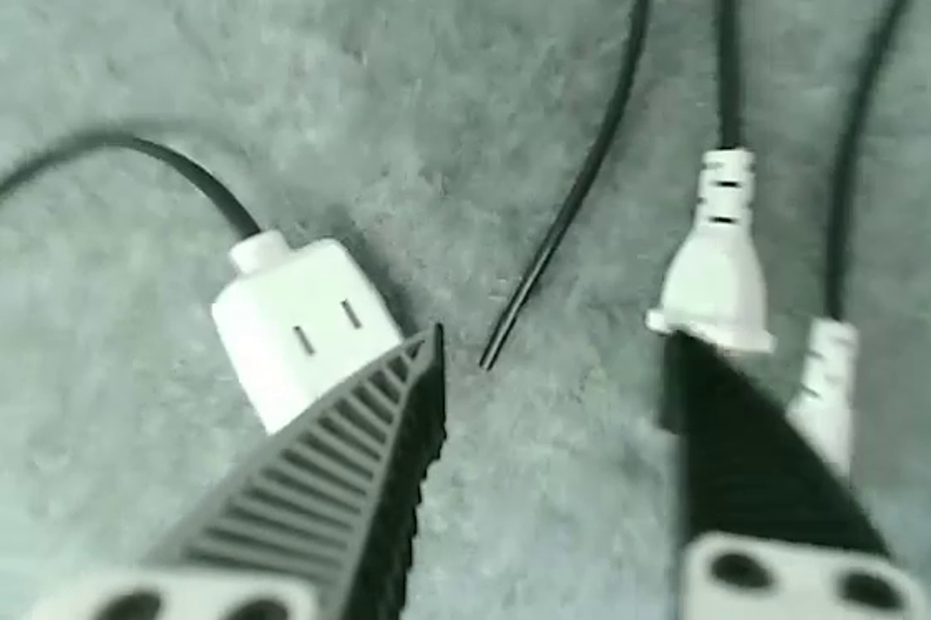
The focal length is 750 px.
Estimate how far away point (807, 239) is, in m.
0.145
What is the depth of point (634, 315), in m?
0.155
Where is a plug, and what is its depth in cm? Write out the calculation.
Position in the image: (304, 319)
Opposite edges: (229, 357), (358, 266)
Span in the image = sqrt((358 - 229)**2 + (357 - 266)**2) = 158 px
Actual span ~ 3.2 cm
Depth = focal length * actual span / span in the image = 750 * 3.2 / 158 = 15.2 cm
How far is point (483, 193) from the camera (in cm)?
15.9
